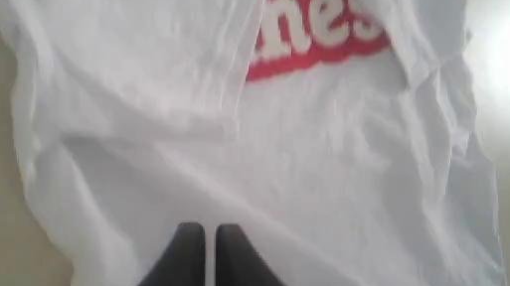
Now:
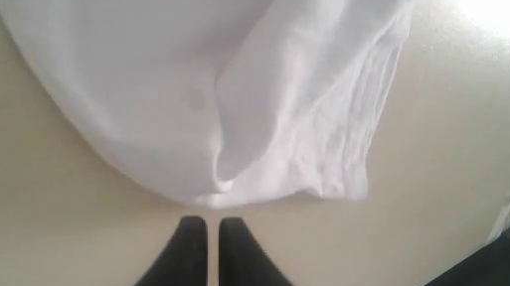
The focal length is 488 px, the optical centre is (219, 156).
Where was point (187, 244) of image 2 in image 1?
on the gripper
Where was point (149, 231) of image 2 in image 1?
out of view
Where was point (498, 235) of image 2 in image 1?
out of view
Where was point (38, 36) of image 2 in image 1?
out of view
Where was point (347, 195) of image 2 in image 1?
out of view
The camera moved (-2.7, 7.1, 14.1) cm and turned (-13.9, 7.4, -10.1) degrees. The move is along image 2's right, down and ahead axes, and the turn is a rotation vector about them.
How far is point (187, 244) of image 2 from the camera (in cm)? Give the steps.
Match in image 1: it moves with the camera, so can't triangulate
Depth ≈ 10.1 cm
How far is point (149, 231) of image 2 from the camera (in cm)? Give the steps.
Match in image 1: out of view, so can't triangulate
Depth ≈ 21.7 cm
